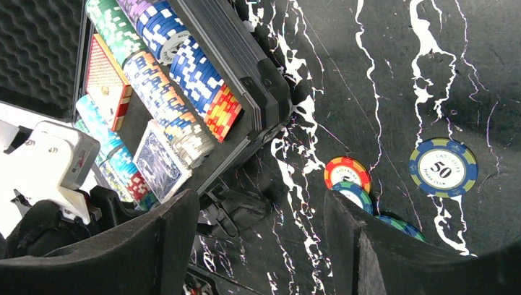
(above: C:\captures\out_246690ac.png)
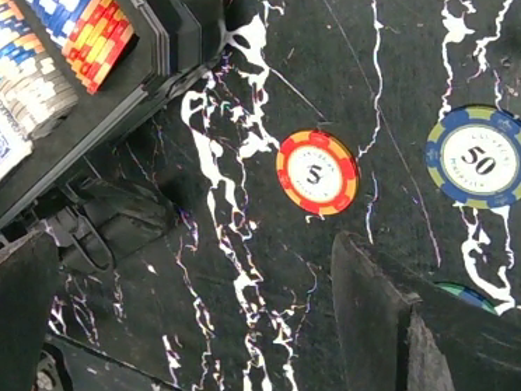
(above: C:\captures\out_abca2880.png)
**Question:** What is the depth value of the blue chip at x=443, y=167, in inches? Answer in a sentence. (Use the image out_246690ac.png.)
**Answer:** The camera is 7 in from the blue chip at x=443, y=167.

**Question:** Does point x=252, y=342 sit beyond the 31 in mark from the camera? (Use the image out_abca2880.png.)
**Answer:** No

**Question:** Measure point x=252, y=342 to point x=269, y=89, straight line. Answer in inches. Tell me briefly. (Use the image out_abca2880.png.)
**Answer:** Just about 6 in.

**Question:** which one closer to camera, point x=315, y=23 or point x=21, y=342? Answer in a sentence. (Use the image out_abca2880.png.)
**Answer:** Point x=21, y=342 is in front.

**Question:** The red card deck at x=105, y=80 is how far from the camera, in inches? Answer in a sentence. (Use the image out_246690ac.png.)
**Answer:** It's about 13 in away.

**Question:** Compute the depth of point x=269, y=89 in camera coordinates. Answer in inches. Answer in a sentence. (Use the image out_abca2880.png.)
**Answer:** Its depth is about 11 in.

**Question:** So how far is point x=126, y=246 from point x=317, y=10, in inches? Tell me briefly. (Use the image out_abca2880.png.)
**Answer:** About 7 in.

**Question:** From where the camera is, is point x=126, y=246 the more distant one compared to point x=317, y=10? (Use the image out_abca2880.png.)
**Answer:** Yes

